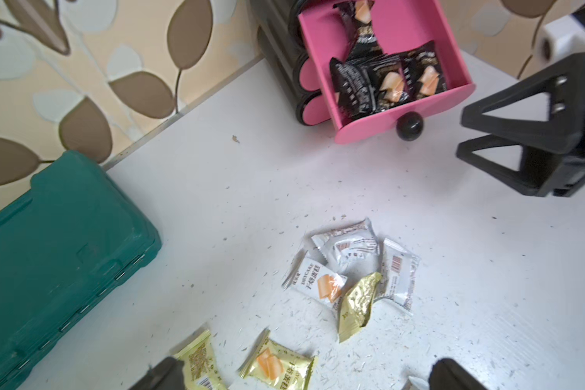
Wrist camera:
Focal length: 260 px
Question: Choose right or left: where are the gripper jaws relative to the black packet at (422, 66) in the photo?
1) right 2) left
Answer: 2

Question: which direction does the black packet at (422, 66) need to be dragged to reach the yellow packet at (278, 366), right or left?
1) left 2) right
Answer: 1

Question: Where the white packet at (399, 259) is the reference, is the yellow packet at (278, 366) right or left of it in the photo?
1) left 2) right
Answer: 1

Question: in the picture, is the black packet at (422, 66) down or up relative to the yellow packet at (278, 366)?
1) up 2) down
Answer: 1

